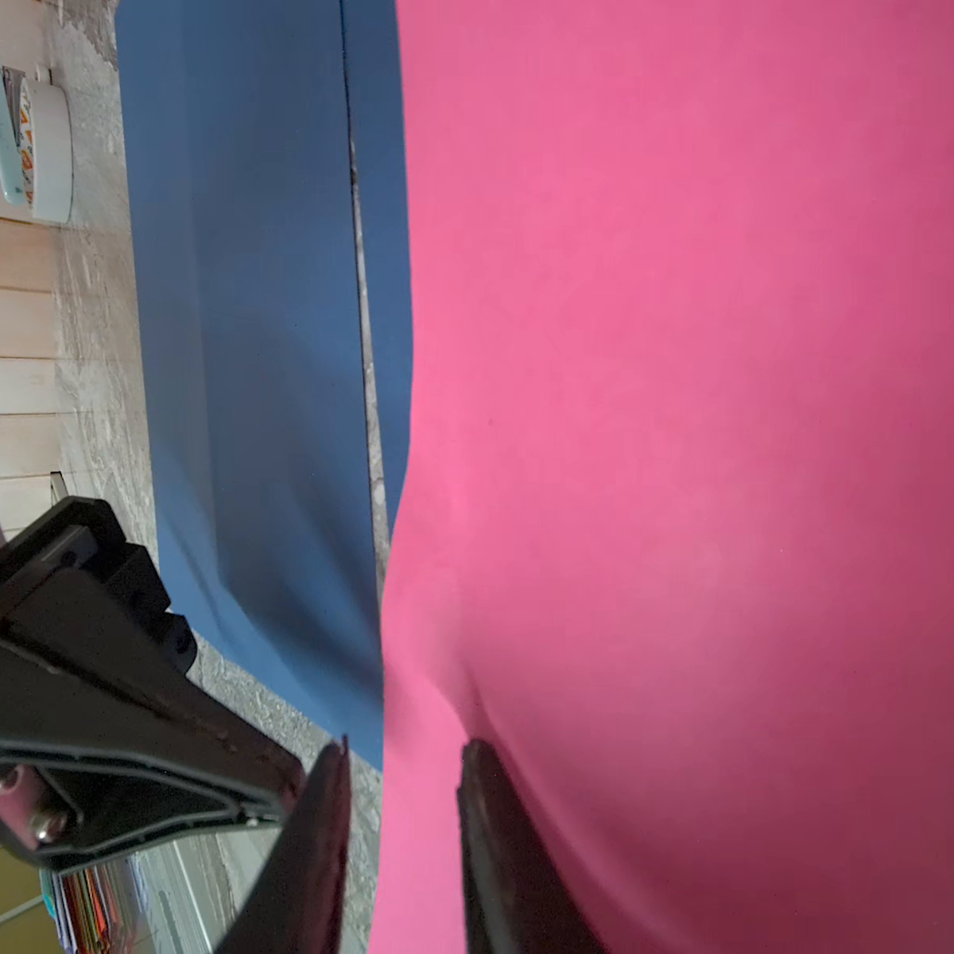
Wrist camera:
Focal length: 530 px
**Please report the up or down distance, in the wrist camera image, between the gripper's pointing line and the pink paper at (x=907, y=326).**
7.7 centimeters up

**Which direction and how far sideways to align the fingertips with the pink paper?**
4.4 centimeters right

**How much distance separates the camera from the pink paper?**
4.8 centimeters

